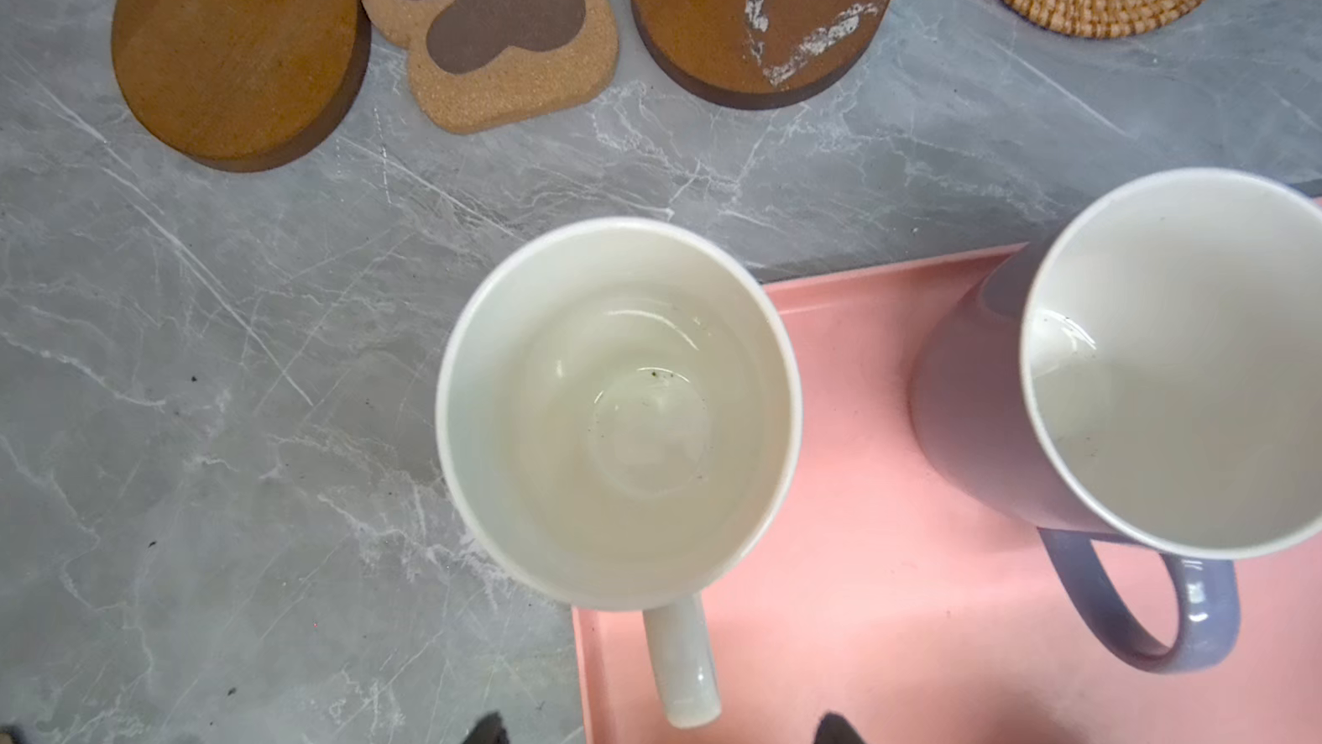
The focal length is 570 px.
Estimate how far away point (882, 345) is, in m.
0.22
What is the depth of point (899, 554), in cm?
21.9
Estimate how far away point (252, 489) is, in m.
0.24
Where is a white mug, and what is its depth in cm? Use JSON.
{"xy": [617, 413], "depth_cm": 22.1}
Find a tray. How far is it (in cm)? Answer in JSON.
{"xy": [880, 615], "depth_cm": 21.8}
